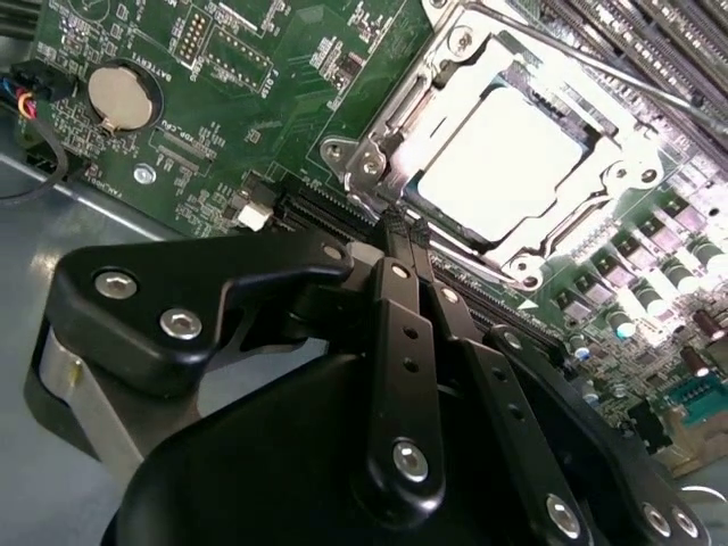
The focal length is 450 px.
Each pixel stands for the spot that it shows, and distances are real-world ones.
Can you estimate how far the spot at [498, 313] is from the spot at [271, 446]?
About 14.3 cm apart.
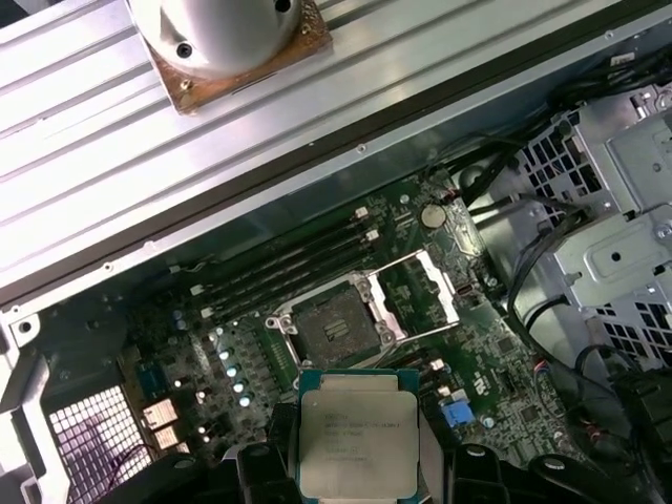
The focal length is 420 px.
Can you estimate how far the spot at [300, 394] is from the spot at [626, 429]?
About 31.3 cm apart.
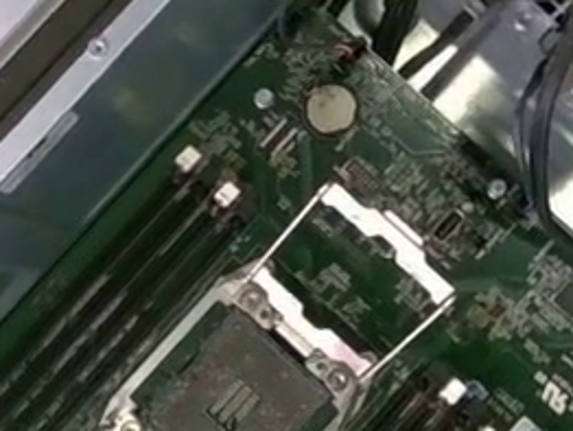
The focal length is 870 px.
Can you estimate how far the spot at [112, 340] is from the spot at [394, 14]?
About 17.8 cm apart.
